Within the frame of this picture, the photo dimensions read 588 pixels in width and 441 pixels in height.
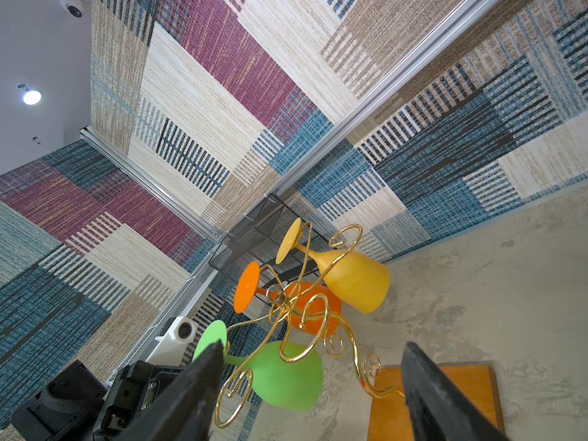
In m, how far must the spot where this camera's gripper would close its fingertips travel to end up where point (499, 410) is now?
0.411

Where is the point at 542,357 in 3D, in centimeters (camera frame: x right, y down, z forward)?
(35.1, 18.1, 32.6)

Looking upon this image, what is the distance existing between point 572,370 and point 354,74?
549mm

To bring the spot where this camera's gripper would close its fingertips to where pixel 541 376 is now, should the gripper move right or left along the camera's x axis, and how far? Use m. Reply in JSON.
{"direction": "right", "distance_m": 0.333}

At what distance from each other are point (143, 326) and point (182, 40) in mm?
720

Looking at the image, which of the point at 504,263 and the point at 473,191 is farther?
the point at 473,191

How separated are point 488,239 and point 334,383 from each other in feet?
1.536

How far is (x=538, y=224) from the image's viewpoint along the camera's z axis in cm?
44.2

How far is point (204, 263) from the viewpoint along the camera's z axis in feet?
3.007

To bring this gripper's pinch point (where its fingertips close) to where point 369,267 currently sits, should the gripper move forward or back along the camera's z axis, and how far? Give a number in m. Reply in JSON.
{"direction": "forward", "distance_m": 0.296}

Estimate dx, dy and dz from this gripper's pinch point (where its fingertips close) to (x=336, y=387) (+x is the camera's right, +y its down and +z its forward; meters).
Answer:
(0.096, 0.320, 0.492)

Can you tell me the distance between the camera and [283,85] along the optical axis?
54.9 centimetres

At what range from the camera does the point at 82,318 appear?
0.697m

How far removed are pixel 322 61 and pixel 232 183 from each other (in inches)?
17.36

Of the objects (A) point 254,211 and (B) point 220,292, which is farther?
(B) point 220,292

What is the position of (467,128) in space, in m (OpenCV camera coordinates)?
(0.351, -0.174, 0.474)

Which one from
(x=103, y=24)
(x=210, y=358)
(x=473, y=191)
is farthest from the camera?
(x=103, y=24)

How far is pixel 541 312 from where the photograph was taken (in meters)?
0.357

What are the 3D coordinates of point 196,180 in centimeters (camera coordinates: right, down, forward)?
(-32.2, -12.3, 84.7)

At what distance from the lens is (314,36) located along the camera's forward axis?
18.38 inches

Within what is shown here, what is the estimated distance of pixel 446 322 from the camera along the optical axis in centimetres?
46.8

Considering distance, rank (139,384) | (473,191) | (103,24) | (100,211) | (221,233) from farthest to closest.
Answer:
(221,233), (100,211), (103,24), (473,191), (139,384)

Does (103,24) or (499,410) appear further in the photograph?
(103,24)

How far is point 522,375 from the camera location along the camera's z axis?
0.331 m

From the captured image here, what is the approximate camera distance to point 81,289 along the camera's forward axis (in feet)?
2.351

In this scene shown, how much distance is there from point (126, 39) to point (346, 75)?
1.707 ft

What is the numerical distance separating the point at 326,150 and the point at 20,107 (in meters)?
2.661
